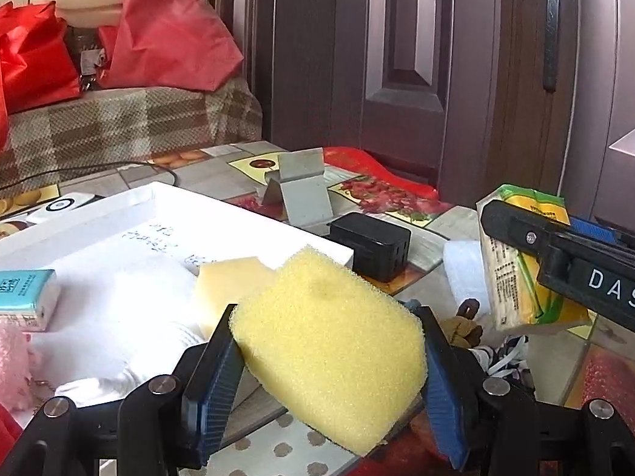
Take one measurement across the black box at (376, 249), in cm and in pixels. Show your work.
Physical size ≈ 7.2 cm
Edges: (329, 233), (407, 260)
Apparent size = √((407 − 329)² + (260 − 233)²) = 83 px
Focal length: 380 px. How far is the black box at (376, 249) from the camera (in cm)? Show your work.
Depth = focal length × physical size ÷ apparent size = 380 × 7.2 ÷ 83 = 33.0 cm
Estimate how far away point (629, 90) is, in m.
0.405
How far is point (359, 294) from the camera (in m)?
0.105
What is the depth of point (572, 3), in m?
0.339
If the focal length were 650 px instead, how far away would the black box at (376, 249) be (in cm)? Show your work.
Depth = focal length × physical size ÷ apparent size = 650 × 7.2 ÷ 83 = 56.4 cm
